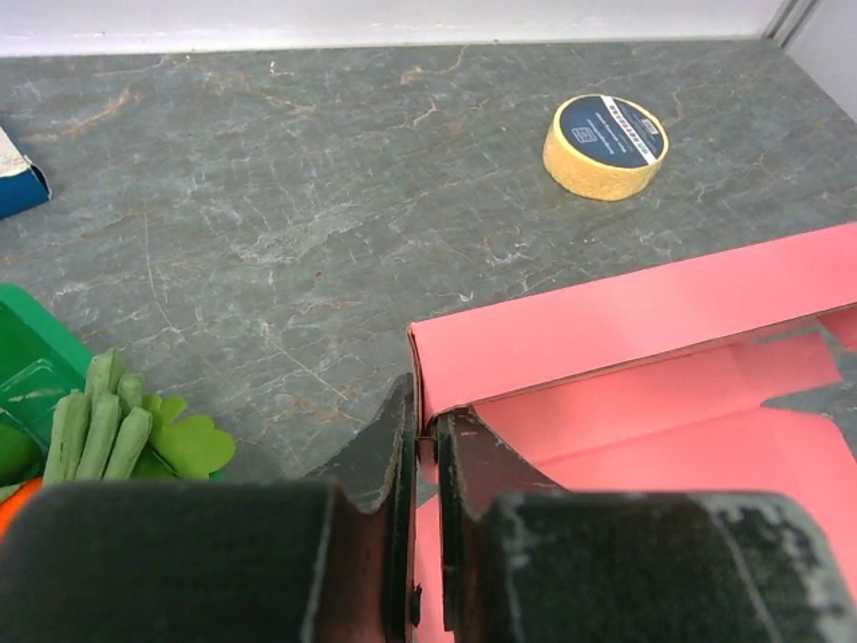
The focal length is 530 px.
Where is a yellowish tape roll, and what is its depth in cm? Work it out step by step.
Position in the image: (605, 146)
Endpoints: (549, 130), (659, 166)
Size in pixels = sqrt((659 - 549)**2 + (166 - 130)**2) = 116 px
Actual size ~ 10.0 cm
Depth = focal length * actual size / size in pixels = 530 * 10.0 / 116 = 45.7 cm
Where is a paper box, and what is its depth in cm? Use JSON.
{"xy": [24, 190], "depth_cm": 37.6}
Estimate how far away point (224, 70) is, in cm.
50.3
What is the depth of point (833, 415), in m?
0.376
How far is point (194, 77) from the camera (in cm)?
49.3
